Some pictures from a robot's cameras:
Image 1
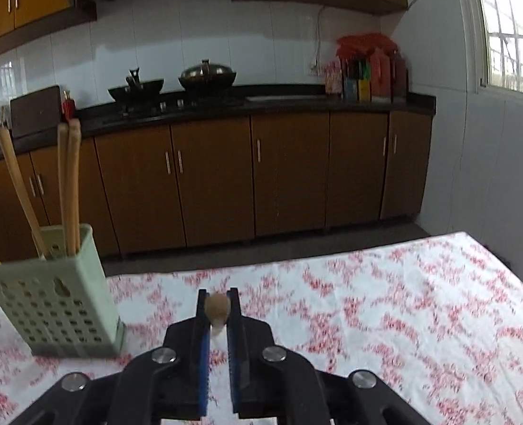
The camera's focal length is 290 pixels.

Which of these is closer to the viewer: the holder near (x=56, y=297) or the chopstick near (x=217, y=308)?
the chopstick
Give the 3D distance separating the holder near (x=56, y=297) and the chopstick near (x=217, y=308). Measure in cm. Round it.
21 centimetres
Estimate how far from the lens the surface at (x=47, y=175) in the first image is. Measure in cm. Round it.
117 centimetres
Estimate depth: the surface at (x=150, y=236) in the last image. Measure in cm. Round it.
145 centimetres
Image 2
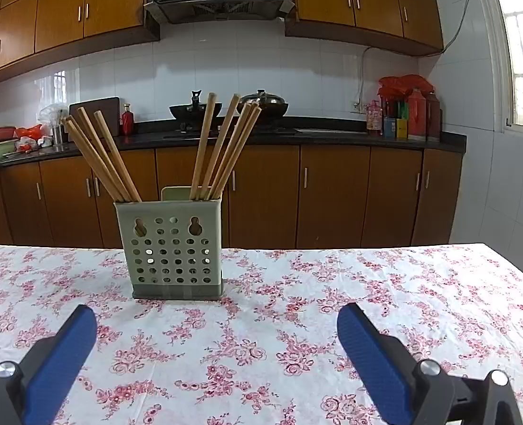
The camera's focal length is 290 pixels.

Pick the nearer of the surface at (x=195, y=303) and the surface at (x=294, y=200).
the surface at (x=195, y=303)
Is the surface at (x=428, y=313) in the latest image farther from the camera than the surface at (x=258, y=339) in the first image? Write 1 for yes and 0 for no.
1
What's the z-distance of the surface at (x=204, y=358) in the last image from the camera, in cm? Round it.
27 centimetres
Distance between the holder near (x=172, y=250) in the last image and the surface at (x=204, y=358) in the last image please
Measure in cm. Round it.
14 centimetres
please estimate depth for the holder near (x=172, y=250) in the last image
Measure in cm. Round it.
35 centimetres
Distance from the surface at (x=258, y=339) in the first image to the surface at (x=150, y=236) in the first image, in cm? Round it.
148 centimetres
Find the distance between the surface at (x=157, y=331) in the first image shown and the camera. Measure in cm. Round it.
31 centimetres
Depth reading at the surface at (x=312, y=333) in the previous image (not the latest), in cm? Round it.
31 centimetres
